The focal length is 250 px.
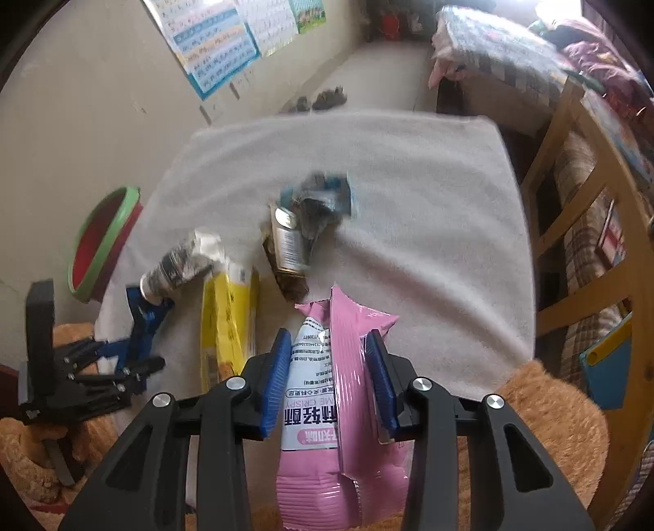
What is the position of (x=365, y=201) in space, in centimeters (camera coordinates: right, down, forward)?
(3.7, -7.5, 24.3)

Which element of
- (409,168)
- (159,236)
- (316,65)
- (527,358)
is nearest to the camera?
(527,358)

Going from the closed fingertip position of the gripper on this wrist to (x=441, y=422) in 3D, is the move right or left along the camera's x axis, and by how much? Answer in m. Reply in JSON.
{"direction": "right", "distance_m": 0.031}

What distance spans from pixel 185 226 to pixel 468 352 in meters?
0.344

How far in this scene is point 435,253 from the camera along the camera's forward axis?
20.7cm

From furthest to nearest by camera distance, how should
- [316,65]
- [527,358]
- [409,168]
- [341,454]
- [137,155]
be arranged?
[316,65], [137,155], [409,168], [527,358], [341,454]

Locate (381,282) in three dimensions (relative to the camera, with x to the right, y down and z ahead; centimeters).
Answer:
(4.5, 0.5, 20.8)

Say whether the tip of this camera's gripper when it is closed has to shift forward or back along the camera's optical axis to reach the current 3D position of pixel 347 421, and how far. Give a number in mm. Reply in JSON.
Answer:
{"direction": "back", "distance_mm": 41}

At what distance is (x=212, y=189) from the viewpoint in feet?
0.995

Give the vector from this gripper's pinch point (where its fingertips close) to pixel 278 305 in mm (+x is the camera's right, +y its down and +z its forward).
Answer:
(-45, -11, 90)

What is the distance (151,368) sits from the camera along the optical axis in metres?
0.186

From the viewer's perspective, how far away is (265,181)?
0.284m

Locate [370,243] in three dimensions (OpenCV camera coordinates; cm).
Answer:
(3.9, -3.0, 22.4)

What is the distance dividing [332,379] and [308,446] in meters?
0.032

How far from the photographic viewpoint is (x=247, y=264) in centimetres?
24.2

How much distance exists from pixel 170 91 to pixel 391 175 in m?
0.754

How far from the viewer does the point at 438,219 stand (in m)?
0.219

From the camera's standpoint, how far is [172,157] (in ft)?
2.029

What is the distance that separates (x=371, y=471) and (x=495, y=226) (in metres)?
0.232

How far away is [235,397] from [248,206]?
245 millimetres

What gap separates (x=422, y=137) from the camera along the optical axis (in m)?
0.266

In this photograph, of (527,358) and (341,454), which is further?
(527,358)

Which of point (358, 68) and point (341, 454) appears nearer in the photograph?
point (341, 454)

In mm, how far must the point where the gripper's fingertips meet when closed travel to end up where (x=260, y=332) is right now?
103

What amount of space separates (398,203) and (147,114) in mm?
745

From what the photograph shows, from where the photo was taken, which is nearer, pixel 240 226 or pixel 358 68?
pixel 240 226

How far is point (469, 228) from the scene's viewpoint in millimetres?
209
